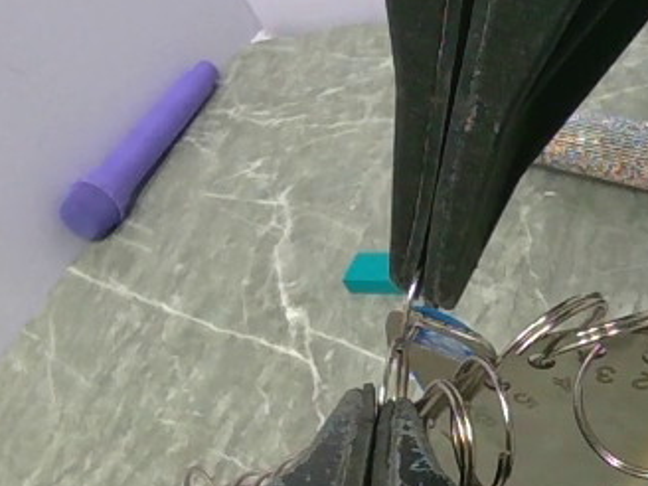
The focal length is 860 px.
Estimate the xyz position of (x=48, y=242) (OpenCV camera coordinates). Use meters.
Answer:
(-0.232, 0.001, 0.758)

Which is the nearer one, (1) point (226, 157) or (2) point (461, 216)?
(2) point (461, 216)

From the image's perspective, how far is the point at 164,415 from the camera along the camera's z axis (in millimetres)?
566

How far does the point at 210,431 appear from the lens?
21.06 inches

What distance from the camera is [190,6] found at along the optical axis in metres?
0.894

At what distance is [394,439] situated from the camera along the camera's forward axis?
0.118m

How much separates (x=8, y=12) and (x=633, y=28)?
2.209ft

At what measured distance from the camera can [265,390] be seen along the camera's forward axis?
1.764 feet

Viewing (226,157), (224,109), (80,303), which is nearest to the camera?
(80,303)

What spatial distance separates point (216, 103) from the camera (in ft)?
2.848

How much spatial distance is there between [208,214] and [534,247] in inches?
12.00

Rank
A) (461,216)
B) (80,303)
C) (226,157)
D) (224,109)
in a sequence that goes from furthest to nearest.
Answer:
(224,109) → (226,157) → (80,303) → (461,216)

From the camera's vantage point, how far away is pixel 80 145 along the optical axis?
2.579 feet

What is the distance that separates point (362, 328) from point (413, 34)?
1.365 feet

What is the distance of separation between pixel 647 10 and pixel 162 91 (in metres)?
0.743

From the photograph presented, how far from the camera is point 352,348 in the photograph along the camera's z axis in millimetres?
528

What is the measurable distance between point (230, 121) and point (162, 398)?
0.330 m

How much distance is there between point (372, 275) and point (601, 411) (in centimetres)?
41.5

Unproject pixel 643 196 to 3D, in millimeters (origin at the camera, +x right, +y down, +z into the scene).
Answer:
(194, -29, 505)

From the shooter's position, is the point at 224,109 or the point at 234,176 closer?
the point at 234,176

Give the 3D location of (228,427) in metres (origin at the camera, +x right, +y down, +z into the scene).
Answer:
(-0.058, 0.114, 0.529)

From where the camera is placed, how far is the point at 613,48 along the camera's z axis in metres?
0.158
